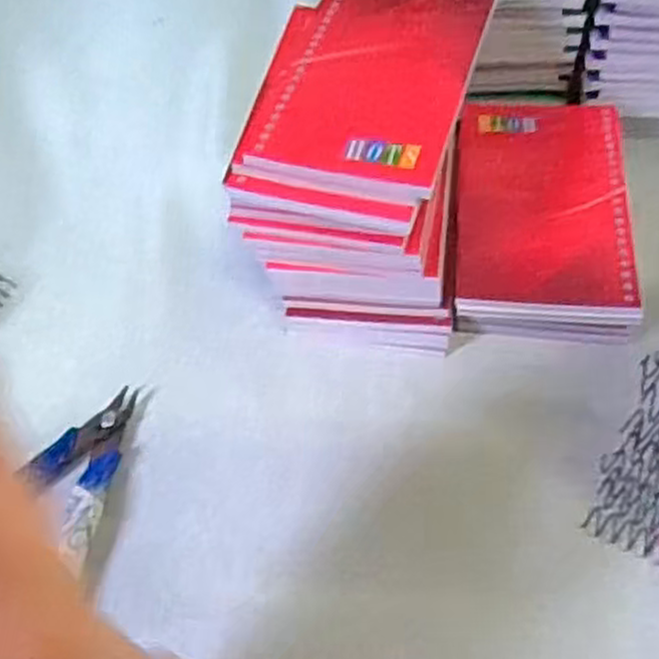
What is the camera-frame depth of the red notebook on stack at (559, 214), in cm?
38.0
